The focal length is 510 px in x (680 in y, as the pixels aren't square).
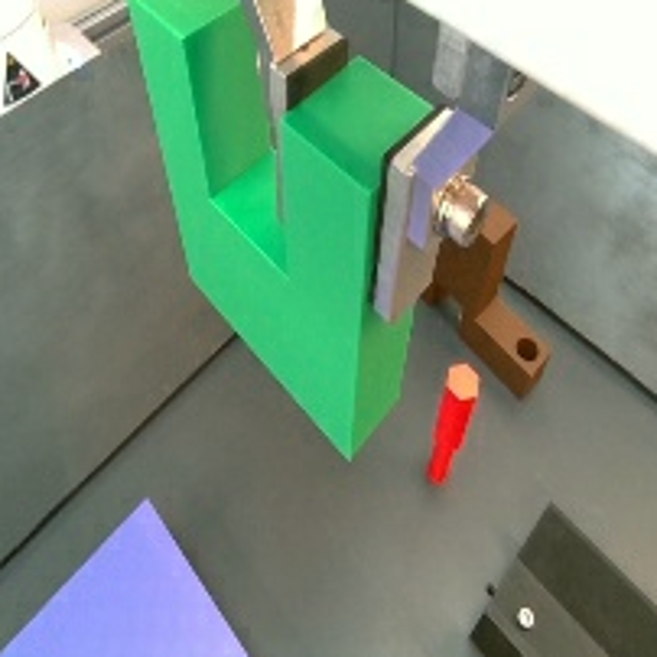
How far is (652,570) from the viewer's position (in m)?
0.38

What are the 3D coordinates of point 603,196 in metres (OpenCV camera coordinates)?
(0.237, -0.085, 0.444)

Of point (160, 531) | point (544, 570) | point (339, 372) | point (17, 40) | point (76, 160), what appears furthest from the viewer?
point (17, 40)

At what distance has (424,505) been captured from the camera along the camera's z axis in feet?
1.31

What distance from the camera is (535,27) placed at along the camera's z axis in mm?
70

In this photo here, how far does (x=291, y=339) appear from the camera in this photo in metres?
0.20

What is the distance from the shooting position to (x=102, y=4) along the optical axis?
768mm

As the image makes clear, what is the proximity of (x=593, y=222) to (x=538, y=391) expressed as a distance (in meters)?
0.12

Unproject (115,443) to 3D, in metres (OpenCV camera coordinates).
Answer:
(-0.176, 0.071, 0.414)

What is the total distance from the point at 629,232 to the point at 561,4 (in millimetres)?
434

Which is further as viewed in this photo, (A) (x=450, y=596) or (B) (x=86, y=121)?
(B) (x=86, y=121)

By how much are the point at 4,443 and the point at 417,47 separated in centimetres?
46.3

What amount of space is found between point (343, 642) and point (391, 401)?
20.1 cm

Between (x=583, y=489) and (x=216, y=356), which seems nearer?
(x=583, y=489)

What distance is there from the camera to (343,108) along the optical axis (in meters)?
0.14

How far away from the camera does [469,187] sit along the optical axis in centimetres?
12.1

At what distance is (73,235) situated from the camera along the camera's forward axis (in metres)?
0.39

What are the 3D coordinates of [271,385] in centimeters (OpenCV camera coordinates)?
(-5.1, 3.8, 45.3)

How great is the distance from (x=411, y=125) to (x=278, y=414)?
323 mm

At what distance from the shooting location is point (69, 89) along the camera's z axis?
391 mm

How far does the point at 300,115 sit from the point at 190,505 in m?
0.32

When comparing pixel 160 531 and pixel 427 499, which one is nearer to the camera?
pixel 160 531

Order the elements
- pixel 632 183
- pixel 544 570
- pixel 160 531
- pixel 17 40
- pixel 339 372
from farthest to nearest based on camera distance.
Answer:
pixel 17 40, pixel 632 183, pixel 544 570, pixel 160 531, pixel 339 372
